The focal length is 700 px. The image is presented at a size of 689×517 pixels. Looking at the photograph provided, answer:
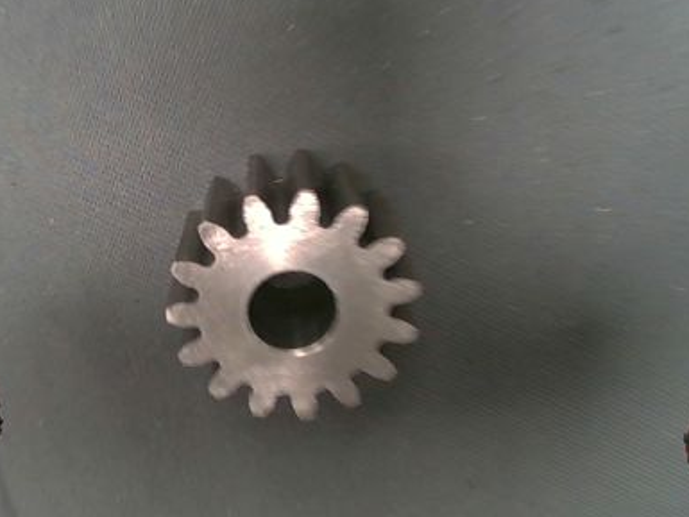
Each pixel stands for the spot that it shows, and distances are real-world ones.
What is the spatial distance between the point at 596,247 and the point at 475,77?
45mm

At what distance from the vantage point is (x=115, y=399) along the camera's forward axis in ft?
0.497

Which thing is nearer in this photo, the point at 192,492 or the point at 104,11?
the point at 104,11

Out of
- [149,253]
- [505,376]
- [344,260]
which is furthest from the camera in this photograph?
[505,376]

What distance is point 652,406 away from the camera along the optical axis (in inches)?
6.53

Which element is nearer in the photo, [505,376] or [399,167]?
[399,167]

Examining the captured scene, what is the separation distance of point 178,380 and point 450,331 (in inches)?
2.36

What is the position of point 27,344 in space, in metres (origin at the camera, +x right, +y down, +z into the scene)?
(-0.068, 0.018, 0.143)

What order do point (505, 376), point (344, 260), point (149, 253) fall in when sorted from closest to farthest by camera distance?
point (344, 260) → point (149, 253) → point (505, 376)

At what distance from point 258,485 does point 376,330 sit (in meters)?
0.065

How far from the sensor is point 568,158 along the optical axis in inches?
5.50

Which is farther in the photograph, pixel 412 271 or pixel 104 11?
pixel 412 271

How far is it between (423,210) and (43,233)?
76 millimetres

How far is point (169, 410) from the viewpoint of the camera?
154mm

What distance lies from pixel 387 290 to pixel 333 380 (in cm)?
2.0

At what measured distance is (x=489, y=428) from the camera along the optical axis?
0.164 m

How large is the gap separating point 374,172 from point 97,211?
0.055 meters

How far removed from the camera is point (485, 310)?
15.1 cm

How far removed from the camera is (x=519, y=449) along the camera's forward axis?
0.167 m

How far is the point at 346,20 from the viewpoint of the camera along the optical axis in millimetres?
125

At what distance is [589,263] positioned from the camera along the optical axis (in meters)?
0.149

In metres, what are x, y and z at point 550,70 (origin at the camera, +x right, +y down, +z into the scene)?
(0.038, -0.035, 0.132)

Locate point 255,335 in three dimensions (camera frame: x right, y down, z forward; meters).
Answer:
(-0.016, 0.013, 0.121)
